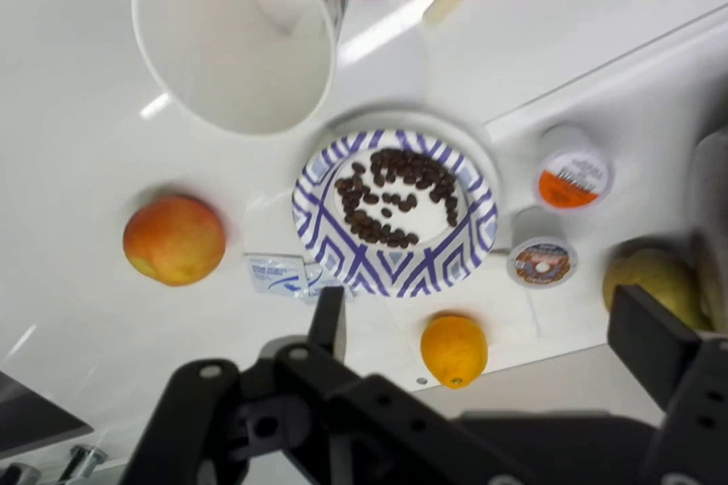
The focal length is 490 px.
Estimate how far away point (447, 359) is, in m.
0.436
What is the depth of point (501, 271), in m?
0.428
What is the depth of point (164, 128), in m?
0.378
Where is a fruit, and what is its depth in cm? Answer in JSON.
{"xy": [172, 234], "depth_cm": 38.6}
